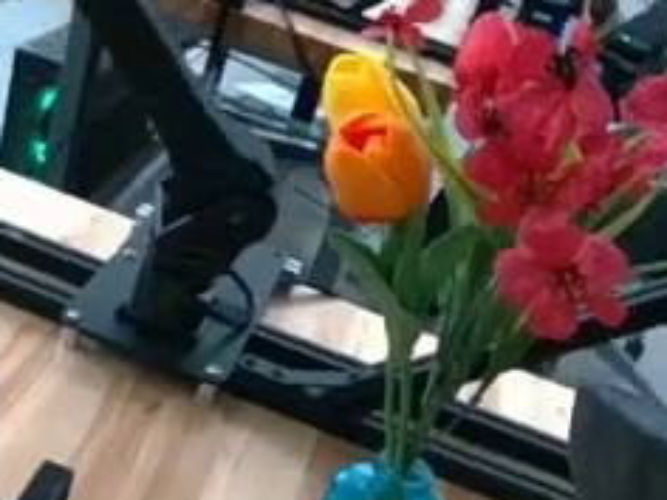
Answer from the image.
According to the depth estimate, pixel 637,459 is 9.8 cm from the camera.
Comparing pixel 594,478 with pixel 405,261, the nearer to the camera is pixel 594,478.
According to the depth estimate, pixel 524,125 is 28.1 cm from the camera.
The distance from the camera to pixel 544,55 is 27.5 cm.
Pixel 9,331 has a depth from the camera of 63.2 cm.
